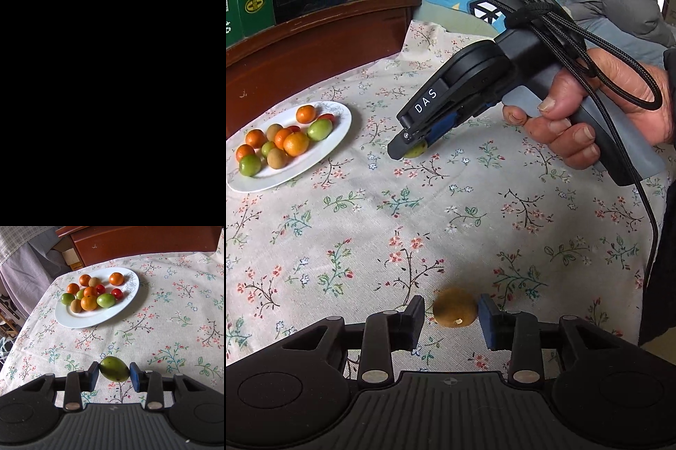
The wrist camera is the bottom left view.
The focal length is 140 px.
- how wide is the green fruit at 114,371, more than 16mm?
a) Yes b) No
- a)
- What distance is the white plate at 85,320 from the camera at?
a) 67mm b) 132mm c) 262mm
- c)
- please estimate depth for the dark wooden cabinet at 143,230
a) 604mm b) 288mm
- b)
